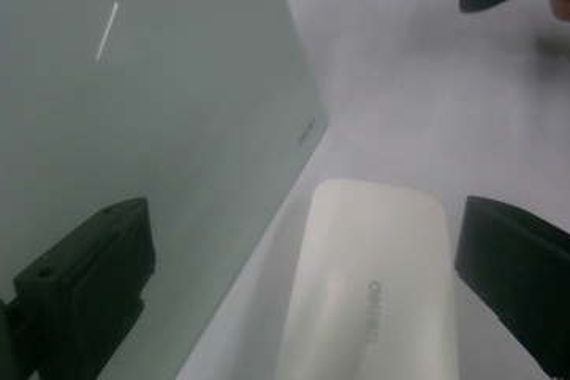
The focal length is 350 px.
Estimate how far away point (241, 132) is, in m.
0.16
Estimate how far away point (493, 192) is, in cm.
19.0
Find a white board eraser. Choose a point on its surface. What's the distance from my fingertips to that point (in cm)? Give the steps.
Where the fingertips would meet: pixel (300, 213), depth ≈ 11.4 cm
White board eraser: pixel (369, 323), depth ≈ 13.6 cm
Ahead = object depth - fingertip depth = 13.6 - 11.4 = 2.2 cm
Right of the fingertips ≈ 2.9 cm
Down from the fingertips ≈ 4.5 cm
Total distance = √(ahead² + right² + down²) = √(2.2² + 2.9² + 4.5²) = 5.8 cm
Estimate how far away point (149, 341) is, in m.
0.13
